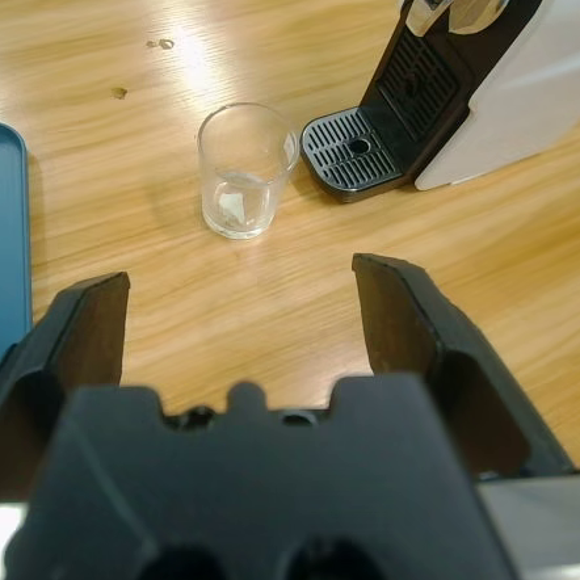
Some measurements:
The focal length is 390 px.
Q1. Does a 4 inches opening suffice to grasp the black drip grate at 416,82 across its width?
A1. yes

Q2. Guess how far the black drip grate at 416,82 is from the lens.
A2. 12 inches

